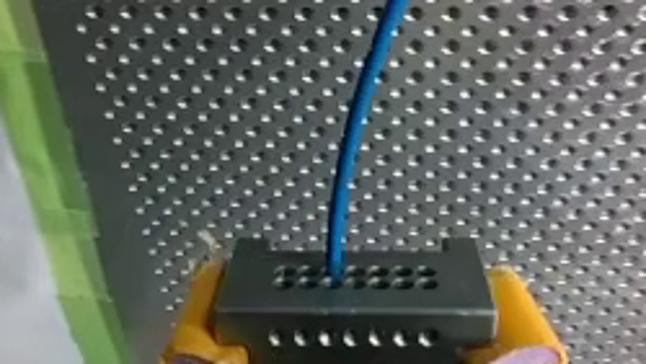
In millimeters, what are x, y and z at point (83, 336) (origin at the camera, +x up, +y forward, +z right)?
(-127, 645, -196)

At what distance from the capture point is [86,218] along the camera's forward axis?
1.817 feet

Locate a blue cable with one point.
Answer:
[375, 68]

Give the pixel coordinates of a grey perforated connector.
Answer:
(357, 293)

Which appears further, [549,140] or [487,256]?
[487,256]

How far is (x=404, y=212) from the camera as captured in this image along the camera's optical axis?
0.511 m

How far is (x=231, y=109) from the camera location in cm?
47.6

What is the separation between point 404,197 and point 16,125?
25.4cm

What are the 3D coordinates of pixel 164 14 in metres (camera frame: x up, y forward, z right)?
(0.095, 0.443, -0.090)

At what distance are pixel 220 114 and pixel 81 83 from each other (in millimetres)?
86

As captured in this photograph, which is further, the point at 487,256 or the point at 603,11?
the point at 487,256

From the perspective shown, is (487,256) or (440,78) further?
(487,256)

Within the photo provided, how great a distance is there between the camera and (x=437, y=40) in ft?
1.397

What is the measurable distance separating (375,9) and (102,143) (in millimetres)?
203

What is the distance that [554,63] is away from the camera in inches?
16.73

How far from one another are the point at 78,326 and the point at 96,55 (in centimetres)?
26.5

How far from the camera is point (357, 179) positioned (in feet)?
1.652

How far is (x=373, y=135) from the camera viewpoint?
0.474 meters

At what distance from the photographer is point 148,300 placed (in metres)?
0.604
